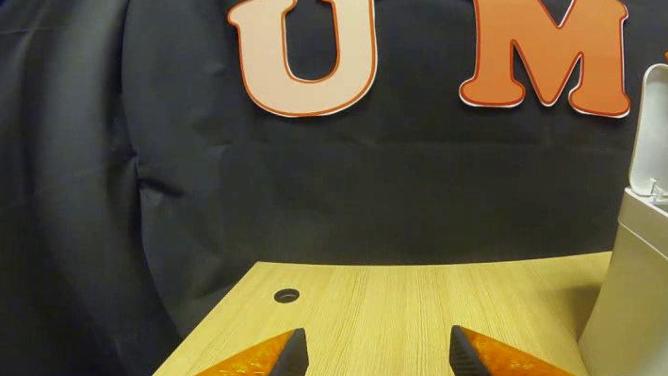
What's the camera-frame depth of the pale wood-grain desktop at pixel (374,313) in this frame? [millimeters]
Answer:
approximately 480 mm
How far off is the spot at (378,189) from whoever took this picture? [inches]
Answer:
approximately 20.8 in
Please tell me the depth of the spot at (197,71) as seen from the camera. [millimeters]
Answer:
approximately 496 mm
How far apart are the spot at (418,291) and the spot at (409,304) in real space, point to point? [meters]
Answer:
approximately 0.044 m
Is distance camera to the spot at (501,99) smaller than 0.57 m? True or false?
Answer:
true
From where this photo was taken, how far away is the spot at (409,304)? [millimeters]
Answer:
approximately 488 mm
